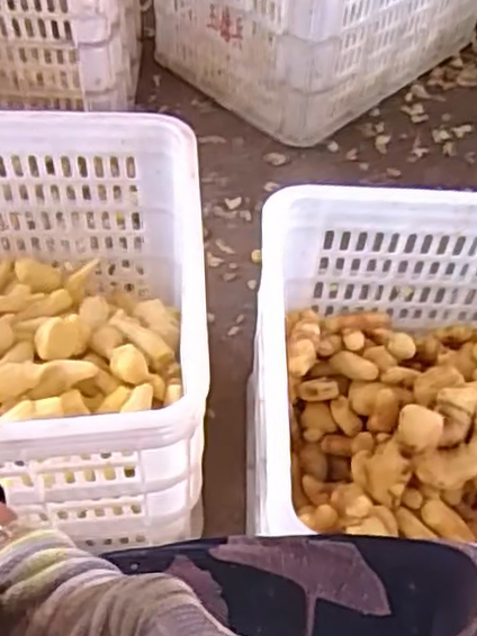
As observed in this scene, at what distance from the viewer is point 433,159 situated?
1.191m

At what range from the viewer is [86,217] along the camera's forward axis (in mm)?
843

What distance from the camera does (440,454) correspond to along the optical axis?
687mm

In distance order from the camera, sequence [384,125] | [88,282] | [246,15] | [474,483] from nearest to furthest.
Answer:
[474,483] → [88,282] → [246,15] → [384,125]

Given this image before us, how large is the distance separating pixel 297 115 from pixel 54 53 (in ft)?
1.138

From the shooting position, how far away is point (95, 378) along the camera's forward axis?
77.6 centimetres

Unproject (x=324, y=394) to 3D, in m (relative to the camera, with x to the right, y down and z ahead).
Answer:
(0.089, 0.080, 0.773)

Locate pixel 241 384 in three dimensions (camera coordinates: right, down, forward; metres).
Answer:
(0.005, 0.080, 0.896)

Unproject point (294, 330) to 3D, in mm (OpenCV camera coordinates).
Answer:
(59, 14, 785)

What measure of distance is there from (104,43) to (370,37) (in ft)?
1.282

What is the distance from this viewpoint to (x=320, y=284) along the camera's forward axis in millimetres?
797

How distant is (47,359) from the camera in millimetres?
783

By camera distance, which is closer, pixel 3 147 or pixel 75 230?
pixel 3 147

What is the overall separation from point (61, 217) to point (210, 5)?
456 millimetres

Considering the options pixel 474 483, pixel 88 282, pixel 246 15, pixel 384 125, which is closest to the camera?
pixel 474 483

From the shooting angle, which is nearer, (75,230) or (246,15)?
(75,230)

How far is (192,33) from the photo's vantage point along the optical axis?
1162 millimetres

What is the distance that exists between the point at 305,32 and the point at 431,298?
44.1 centimetres

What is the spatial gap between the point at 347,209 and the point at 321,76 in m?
0.430

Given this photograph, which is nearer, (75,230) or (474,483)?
(474,483)

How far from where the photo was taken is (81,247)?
2.879 feet

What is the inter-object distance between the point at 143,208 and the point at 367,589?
0.546 meters

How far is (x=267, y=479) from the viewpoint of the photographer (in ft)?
2.175
